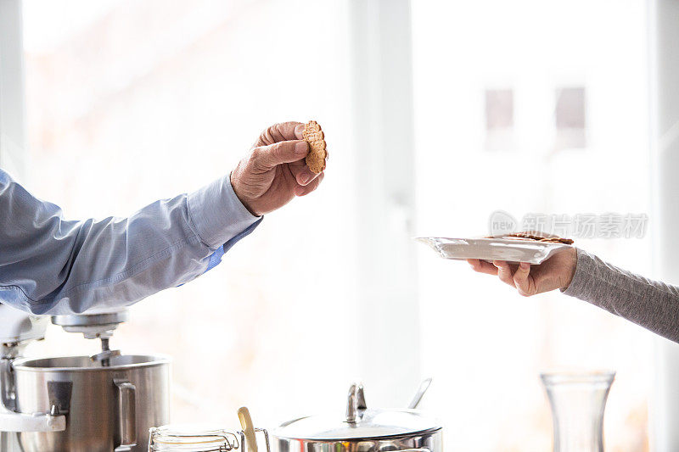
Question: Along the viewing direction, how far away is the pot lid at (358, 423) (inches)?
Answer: 60.5 in

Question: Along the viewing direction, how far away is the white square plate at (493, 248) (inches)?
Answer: 60.5 in

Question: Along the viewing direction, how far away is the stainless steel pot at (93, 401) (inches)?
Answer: 64.1 in

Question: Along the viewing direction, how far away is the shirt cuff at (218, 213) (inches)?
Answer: 63.8 in

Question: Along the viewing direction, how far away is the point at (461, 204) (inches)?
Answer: 82.1 in

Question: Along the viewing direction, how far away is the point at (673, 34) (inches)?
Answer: 78.9 in

